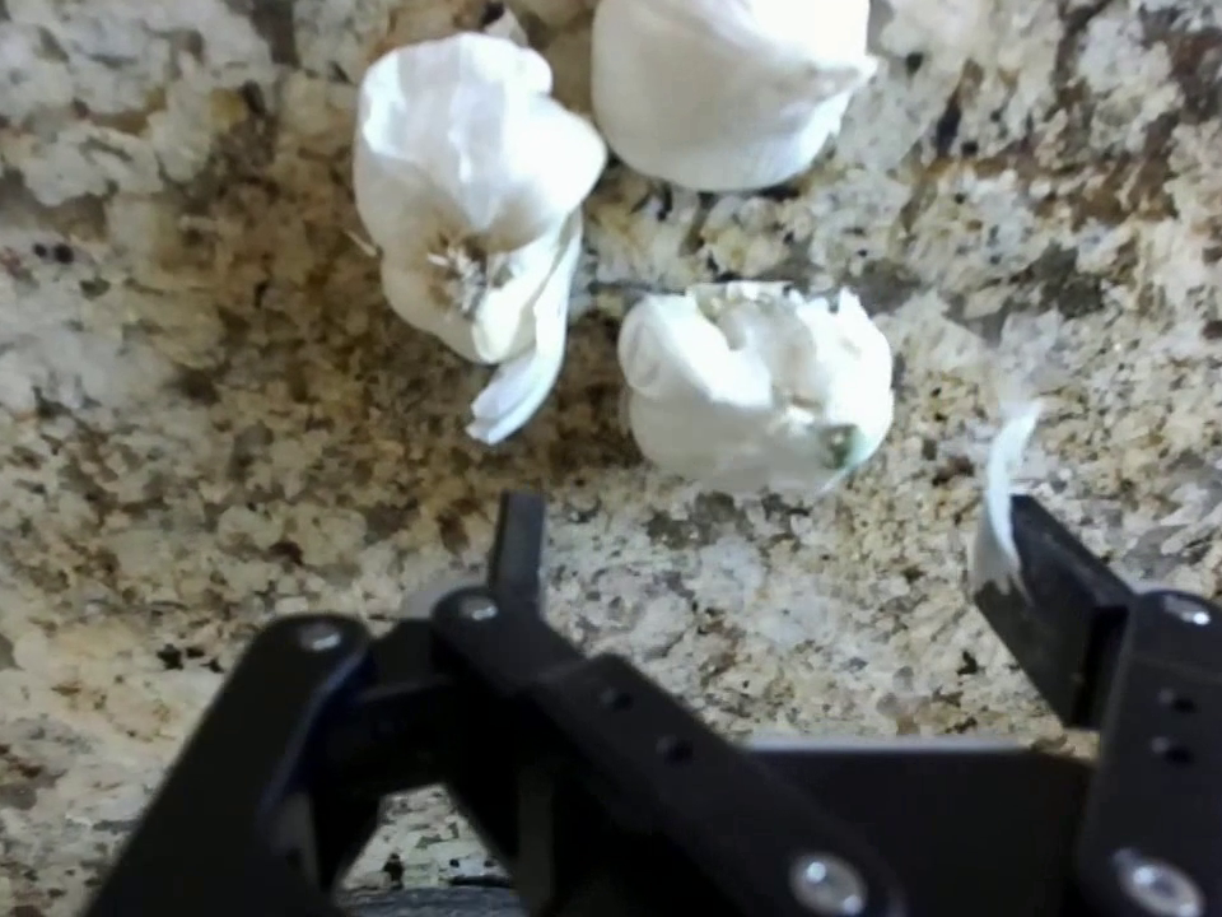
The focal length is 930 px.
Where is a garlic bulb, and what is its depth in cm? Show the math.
Location: (728, 78)
Opposite edges: (592, 95), (852, 95)
Size in the image = 852 - 592 = 260 px
Physical size ≈ 4.3 cm
Depth = focal length × physical size / size in the image = 930 × 4.3 / 260 = 15.4 cm
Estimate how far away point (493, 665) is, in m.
0.105
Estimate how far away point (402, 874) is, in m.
0.293
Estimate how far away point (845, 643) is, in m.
0.259
